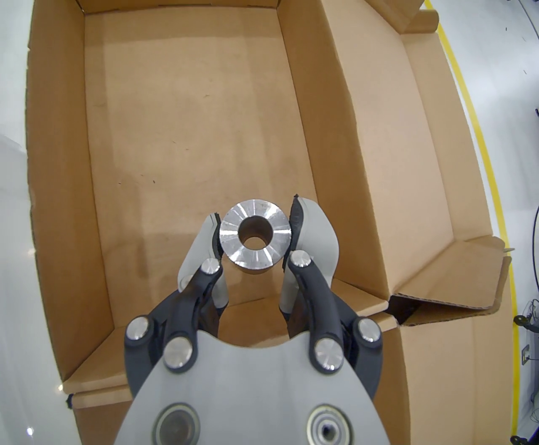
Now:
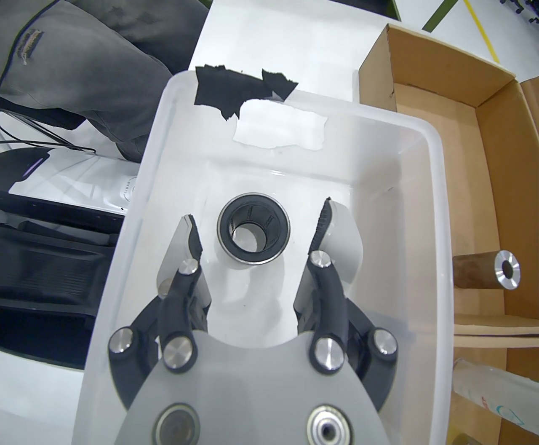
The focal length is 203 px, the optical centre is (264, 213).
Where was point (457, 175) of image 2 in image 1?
[241, 118]
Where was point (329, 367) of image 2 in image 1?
on the gripper
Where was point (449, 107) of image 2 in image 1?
[229, 20]
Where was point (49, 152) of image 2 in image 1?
out of view
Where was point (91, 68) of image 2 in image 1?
out of view
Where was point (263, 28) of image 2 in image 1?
out of view
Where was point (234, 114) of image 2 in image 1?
out of view
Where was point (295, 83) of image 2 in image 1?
out of view
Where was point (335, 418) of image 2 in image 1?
on the gripper
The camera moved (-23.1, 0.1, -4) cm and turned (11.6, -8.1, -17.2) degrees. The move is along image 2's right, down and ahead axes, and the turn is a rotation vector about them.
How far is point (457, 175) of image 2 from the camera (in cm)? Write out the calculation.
Same point in image 1: (241, 118)
Lens distortion: too large to triangulate
Estimated depth: about 25.4 cm
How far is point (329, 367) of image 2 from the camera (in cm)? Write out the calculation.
Same point in image 1: it moves with the camera, so can't triangulate
Estimated depth: about 5.3 cm
